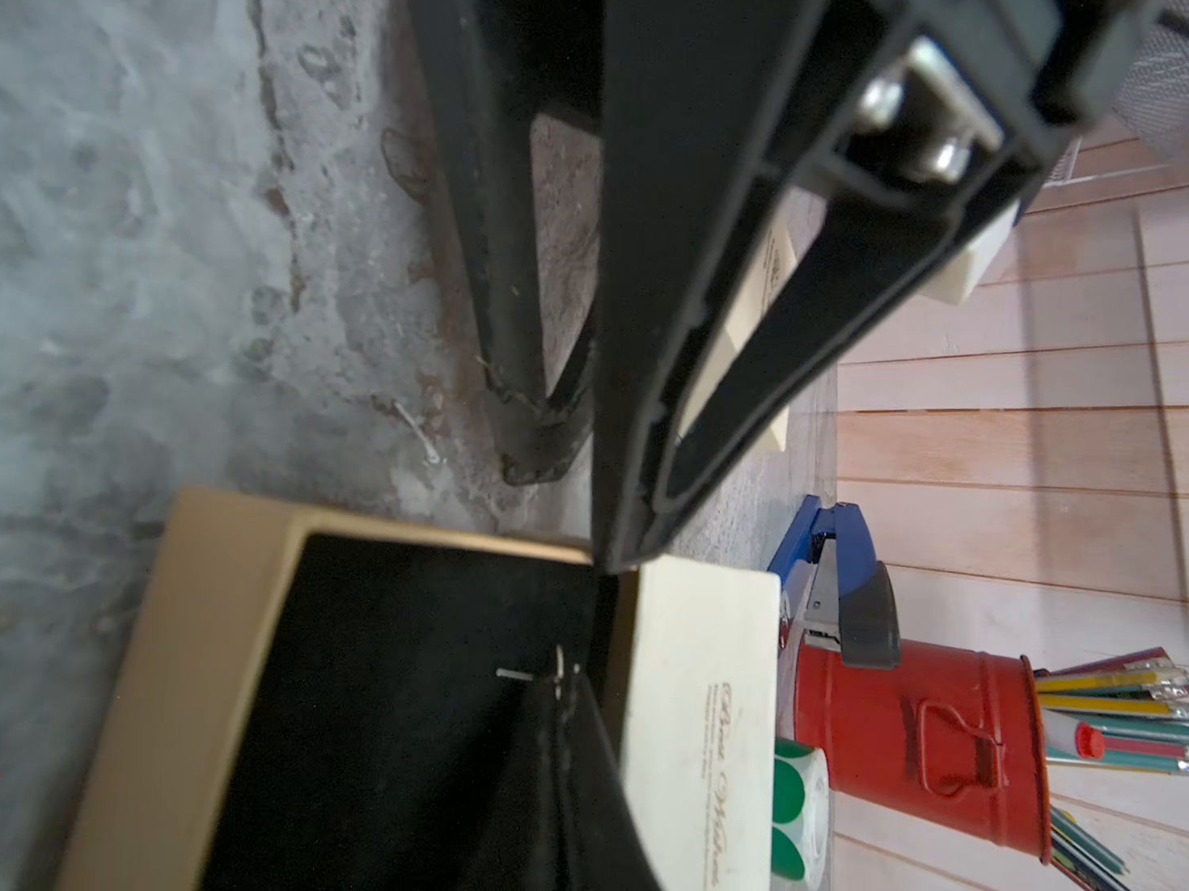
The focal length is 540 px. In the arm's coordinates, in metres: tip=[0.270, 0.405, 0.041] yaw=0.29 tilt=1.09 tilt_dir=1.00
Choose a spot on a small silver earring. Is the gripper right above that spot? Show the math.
Small silver earring: at (515, 675)
Going straight down, the gripper lands at: (458, 678)
Gap right in the image ≈ -0.008 m, after correcting for the viewing angle (in raw pixels, the point is right of the landing spot)
Gap up in the image ≈ 0.007 m
Image right, in the arm's axes = (cos(yaw), sin(yaw)) = (cos(0.29), sin(0.29)) = (0.958, 0.286)
Image up, in the arm's axes = (-sin(yaw), cos(yaw)) = (-0.286, 0.958)
Move = gap right * image right + gap up * image up = -0.008 * (0.958, 0.286) + 0.007 * (-0.286, 0.958) = (-0.010, 0.004) m
Target = tip + move = (0.270, 0.405) + (-0.010, 0.004) = (0.260, 0.409) m
Length of the move = sqrt((-0.010)^2 + 0.004^2) = 0.011 m
Lined up (within 0.02 m)? 0.011 < 0.02, so yes
